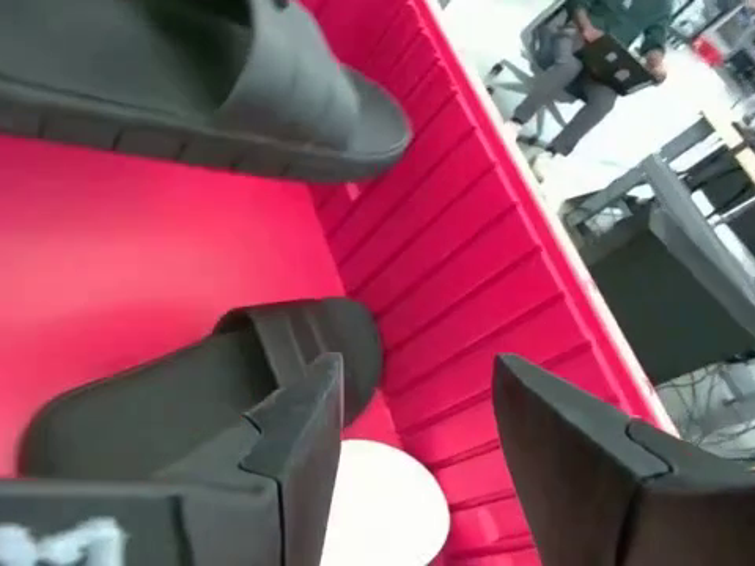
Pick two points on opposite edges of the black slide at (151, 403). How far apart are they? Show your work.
Actual span ~ 23.9 cm
Endpoints: (24, 439), (377, 342)
Span in the image = sqrt((377 - 24)**2 + (439 - 342)**2) = 366 px
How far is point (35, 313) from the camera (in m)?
0.31
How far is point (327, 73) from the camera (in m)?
0.25
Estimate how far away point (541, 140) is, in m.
2.89
